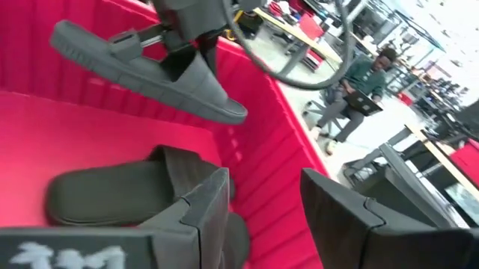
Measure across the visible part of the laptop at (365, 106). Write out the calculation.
Physical span ~ 34.2 cm
Edge pixels: (350, 94), (374, 113)
Span in the image = sqrt((374 - 350)**2 + (113 - 94)**2) = 31 px
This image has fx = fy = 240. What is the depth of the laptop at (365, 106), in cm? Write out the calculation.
Distance = focal length * physical span / span in the image = 240 * 34.2 / 31 = 264.8 cm
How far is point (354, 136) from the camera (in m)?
3.467
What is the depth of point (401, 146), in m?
2.584
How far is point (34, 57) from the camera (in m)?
0.332
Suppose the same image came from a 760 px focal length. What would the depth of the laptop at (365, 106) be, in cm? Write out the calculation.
Distance = focal length * physical span / span in the image = 760 * 34.2 / 31 = 838.5 cm
